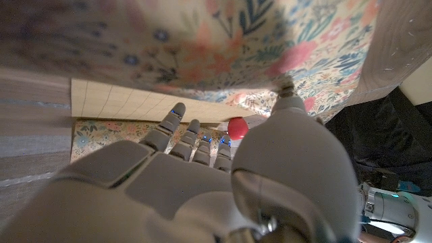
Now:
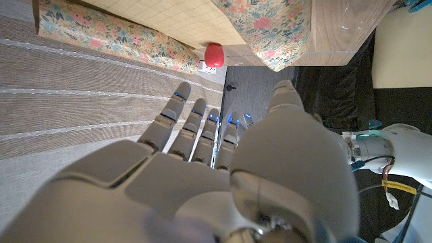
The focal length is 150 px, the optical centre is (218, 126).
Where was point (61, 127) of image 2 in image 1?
out of view
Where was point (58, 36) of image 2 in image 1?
[92, 148]
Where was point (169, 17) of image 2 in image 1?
[192, 105]
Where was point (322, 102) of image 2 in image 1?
[362, 138]
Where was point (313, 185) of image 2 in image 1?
on the gripper
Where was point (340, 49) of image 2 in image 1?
[379, 87]
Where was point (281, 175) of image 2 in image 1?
on the gripper
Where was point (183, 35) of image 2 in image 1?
[205, 114]
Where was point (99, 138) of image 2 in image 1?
out of view
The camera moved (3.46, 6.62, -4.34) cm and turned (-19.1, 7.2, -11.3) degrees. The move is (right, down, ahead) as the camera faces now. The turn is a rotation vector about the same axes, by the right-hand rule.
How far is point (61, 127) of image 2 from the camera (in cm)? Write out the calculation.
Match in image 1: out of view, so can't triangulate
Depth by eye: about 47.0 cm
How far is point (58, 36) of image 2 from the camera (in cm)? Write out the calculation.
Match in image 1: (92, 148)
Lens distortion: small, but non-square pixels can throw off triangulation
Depth by eye: about 35.9 cm
